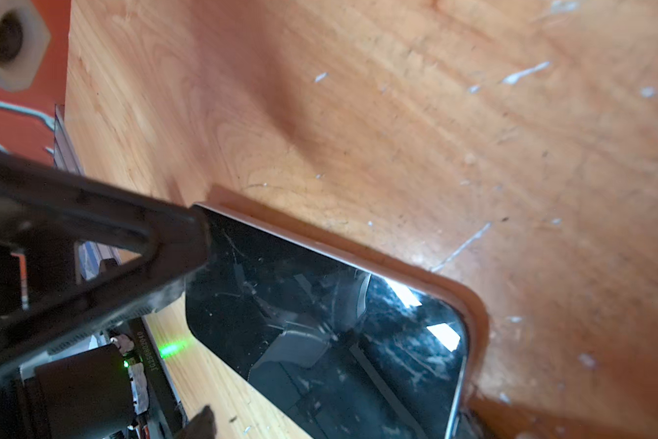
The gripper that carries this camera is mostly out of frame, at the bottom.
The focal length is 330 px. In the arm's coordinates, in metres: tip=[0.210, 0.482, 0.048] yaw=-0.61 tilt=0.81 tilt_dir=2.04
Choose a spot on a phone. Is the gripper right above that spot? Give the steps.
Phone: at (350, 345)
Going straight down, the gripper lands at: (376, 393)
Error right in the image ≈ -0.010 m
Error up in the image ≈ 0.014 m
Image right, in the arm's axes = (cos(yaw), sin(yaw)) = (cos(-0.61), sin(-0.61)) = (0.820, -0.573)
Image up, in the arm's axes = (-sin(yaw), cos(yaw)) = (0.573, 0.820)
Move = error right × image right + error up × image up = -0.010 × (0.820, -0.573) + 0.014 × (0.573, 0.820) = (0.000, 0.017) m
Goal = tip + move = (0.210, 0.482) + (0.000, 0.017) = (0.210, 0.499) m
Distance to move = √(0.000² + 0.017²) = 0.017 m
Lined up (within 0.02 m)? 0.017 < 0.02, so yes
